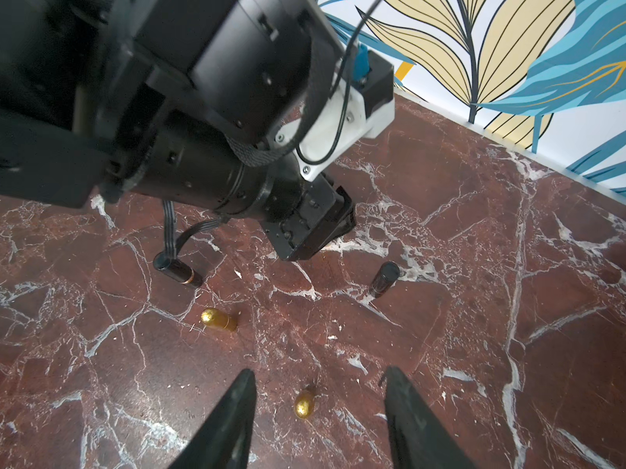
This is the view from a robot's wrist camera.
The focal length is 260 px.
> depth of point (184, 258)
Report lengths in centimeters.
About 36.5 cm
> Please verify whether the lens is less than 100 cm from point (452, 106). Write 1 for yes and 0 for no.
1
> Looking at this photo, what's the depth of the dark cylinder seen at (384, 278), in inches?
About 10.7 in
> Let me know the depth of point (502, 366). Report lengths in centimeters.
About 30.2 cm
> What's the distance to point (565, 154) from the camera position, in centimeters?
About 42.0 cm
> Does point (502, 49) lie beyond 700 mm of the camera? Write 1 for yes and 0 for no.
0
